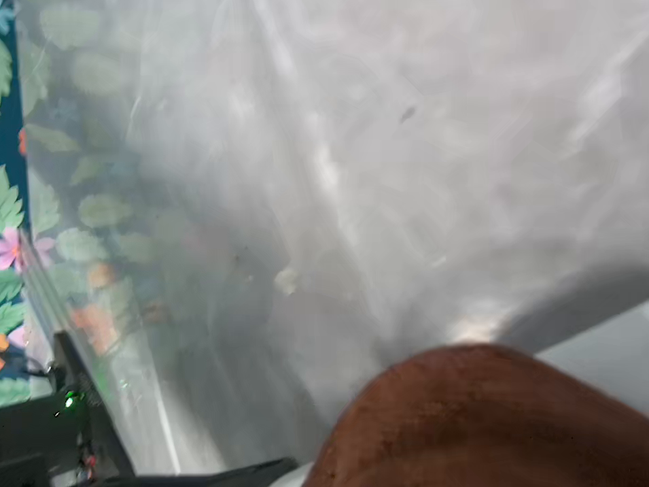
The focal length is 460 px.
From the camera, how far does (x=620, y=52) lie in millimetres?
78

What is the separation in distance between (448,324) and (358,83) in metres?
0.064

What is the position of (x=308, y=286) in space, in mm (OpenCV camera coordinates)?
(-4, 13, 148)

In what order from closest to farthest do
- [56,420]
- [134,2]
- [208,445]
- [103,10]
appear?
[208,445], [134,2], [103,10], [56,420]

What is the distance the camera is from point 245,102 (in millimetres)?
170

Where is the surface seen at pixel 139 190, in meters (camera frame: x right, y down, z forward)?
(-0.098, -0.025, 0.259)

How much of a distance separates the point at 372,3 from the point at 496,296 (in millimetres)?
75

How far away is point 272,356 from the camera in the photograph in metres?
0.169

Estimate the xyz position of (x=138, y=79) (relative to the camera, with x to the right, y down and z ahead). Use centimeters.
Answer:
(-9.2, -7.5, 24.6)

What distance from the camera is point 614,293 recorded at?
79 mm

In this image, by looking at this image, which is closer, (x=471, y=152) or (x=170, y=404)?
(x=471, y=152)

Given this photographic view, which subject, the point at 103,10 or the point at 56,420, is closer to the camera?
the point at 103,10

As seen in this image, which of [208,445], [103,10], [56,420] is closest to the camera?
[208,445]

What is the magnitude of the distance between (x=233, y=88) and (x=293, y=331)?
3.35 inches

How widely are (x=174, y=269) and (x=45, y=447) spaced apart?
0.854ft

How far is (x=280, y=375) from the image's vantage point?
16.5cm

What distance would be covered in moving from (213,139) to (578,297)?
0.489ft

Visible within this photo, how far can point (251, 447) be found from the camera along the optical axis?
0.608ft

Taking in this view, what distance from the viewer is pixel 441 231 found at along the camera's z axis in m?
0.108

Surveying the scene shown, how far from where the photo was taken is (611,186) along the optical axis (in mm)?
79

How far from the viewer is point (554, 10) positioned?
0.087 m

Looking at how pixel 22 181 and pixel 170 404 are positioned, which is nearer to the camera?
pixel 170 404

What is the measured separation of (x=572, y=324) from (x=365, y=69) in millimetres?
78
